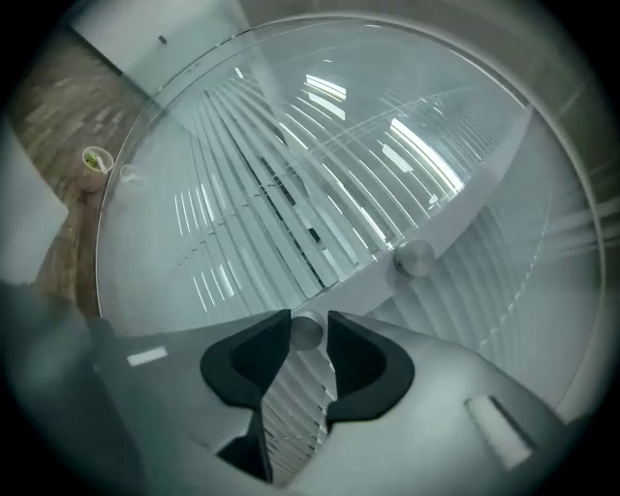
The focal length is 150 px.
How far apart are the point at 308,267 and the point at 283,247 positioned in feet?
0.126

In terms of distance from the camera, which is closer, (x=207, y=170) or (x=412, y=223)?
(x=412, y=223)

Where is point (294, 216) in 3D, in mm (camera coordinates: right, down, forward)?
(-19, -34, 172)

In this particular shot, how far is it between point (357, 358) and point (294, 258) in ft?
0.383

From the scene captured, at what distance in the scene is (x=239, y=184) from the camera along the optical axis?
19.9 centimetres

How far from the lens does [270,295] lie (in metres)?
0.162

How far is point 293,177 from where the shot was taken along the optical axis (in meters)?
0.182

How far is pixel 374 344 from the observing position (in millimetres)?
62

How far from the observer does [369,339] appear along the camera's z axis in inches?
2.61

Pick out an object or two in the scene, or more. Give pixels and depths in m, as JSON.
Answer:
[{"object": "round tilt knob", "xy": [307, 332], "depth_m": 0.103}]

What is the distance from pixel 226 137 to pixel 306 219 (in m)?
0.254

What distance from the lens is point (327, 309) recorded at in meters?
0.120

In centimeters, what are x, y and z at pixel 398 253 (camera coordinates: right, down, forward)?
(7.1, 0.7, 10.7)

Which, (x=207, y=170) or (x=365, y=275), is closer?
(x=365, y=275)

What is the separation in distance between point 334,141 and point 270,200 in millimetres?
120

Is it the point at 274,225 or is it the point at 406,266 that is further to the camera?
the point at 274,225

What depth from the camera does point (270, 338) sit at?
8.6cm

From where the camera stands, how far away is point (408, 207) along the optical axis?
0.144 meters
